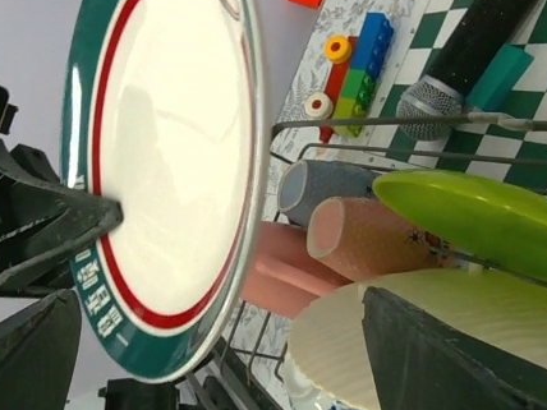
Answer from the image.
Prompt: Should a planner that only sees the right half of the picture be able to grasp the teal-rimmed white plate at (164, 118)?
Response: no

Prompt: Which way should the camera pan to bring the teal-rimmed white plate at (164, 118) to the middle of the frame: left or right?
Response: left

